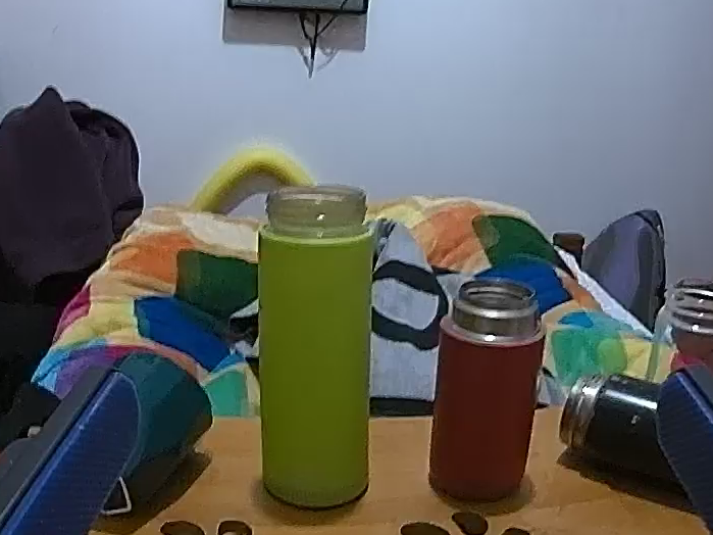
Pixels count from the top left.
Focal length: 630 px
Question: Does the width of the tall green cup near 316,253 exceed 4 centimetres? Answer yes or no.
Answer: Yes.

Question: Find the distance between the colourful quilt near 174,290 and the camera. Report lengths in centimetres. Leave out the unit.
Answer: 82.9

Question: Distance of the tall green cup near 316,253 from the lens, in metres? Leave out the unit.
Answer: 0.307

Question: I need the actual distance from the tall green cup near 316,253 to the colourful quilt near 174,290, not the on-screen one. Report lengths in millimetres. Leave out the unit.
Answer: 598

